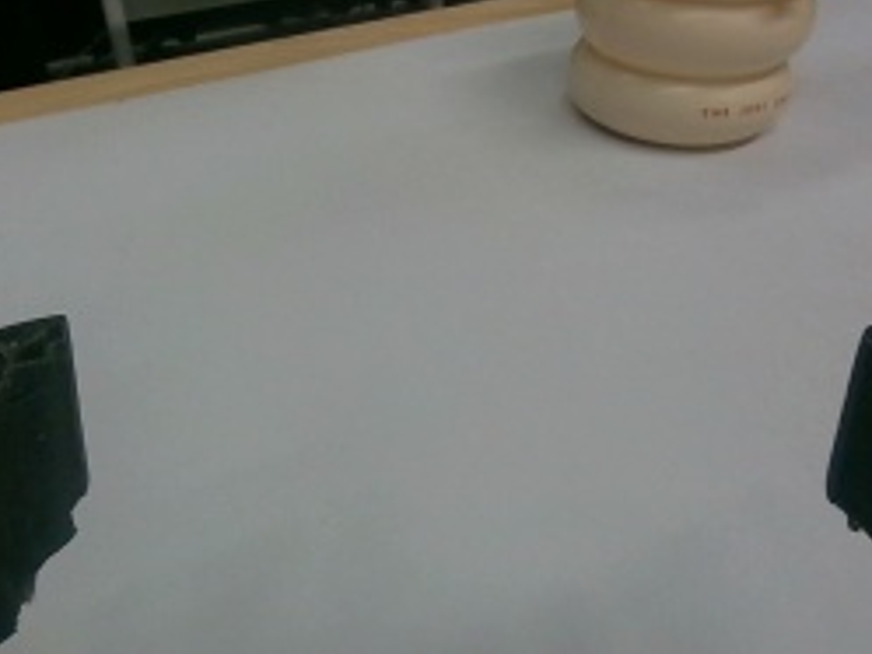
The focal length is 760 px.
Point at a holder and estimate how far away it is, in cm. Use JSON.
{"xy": [691, 33], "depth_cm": 31.1}
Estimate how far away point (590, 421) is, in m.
0.222
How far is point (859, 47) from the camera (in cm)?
43.9
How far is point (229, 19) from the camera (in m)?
1.753
